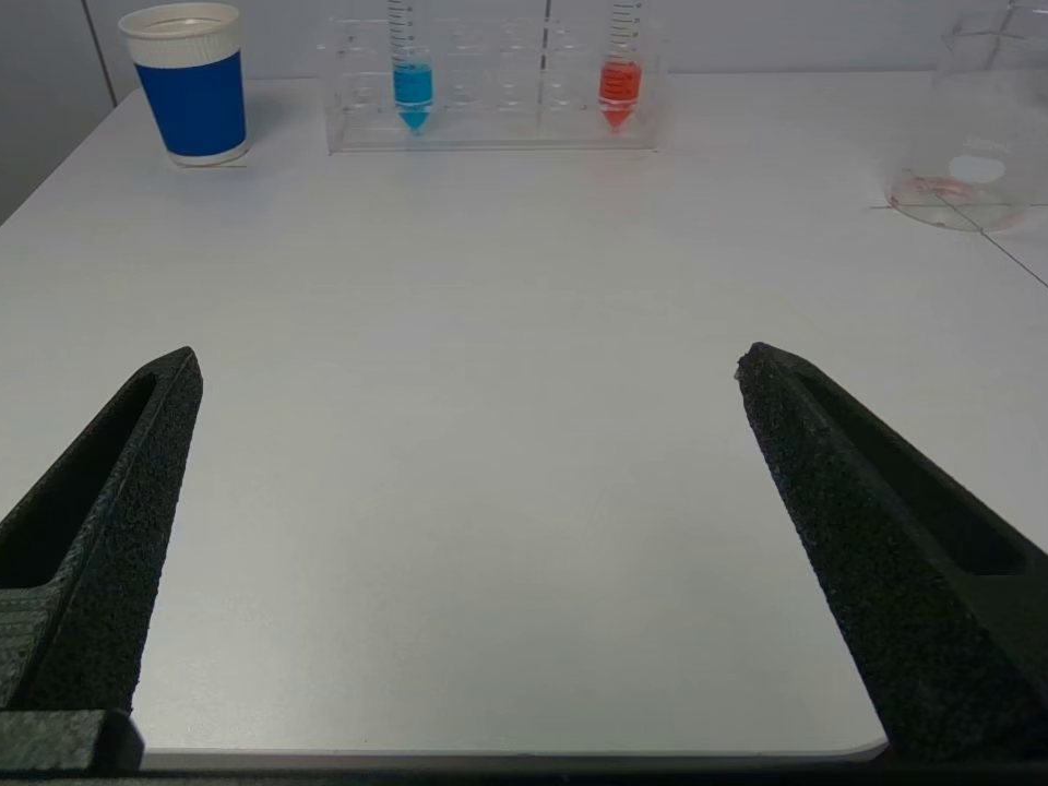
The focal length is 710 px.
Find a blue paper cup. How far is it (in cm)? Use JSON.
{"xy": [185, 34], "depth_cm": 44.7}
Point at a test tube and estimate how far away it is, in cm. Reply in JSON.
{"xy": [413, 74], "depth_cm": 49.5}
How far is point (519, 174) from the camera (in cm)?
48.8
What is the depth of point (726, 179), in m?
0.475
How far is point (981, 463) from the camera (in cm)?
27.9
